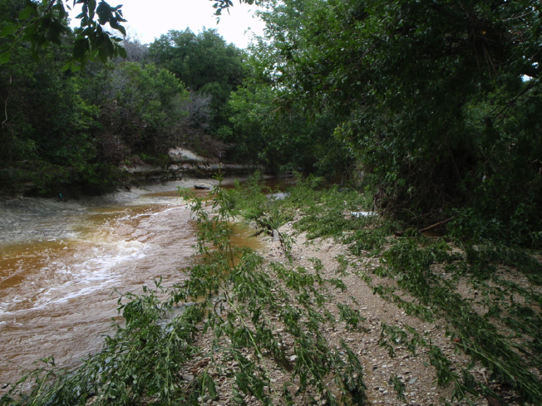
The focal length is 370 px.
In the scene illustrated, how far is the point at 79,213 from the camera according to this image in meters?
12.7

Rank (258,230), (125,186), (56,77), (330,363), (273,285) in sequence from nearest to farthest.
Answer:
(330,363) → (273,285) → (258,230) → (56,77) → (125,186)

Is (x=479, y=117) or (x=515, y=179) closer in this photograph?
(x=515, y=179)

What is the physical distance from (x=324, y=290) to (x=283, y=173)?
28713 mm

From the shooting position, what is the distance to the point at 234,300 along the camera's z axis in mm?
3731

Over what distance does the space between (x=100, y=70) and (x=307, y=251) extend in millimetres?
16435

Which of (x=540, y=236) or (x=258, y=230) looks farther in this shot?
(x=258, y=230)

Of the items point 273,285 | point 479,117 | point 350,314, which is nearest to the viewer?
point 350,314

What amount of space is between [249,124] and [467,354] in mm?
19691

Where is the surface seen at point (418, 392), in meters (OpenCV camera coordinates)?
(1.10, 1.41, 2.72)

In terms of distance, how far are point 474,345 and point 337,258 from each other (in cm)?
326

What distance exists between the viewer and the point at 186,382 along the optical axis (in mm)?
2894

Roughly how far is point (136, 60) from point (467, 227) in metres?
32.9

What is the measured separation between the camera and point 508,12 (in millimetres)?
3525

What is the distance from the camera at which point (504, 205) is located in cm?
534

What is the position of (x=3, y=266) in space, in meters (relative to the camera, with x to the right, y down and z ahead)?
(-4.99, 1.18, 6.99)

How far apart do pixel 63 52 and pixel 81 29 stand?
48.6ft

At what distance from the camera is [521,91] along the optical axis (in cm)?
377

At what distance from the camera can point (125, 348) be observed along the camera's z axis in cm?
321

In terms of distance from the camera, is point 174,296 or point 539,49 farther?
point 174,296

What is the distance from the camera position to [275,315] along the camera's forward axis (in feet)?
13.2

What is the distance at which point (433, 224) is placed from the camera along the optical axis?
664 cm

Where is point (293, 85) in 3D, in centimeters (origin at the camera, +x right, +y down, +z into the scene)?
(32, -161, 510)
